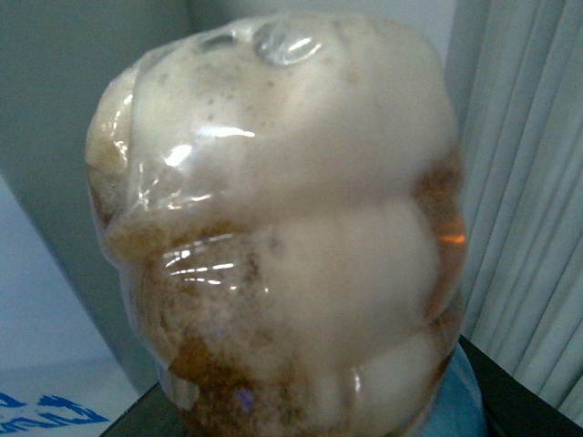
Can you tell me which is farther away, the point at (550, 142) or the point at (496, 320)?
the point at (496, 320)
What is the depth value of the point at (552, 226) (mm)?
422 mm
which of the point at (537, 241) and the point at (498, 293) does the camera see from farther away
the point at (498, 293)
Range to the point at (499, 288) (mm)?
544 mm
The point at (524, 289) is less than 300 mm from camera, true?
no
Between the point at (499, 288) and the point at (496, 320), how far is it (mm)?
66 mm
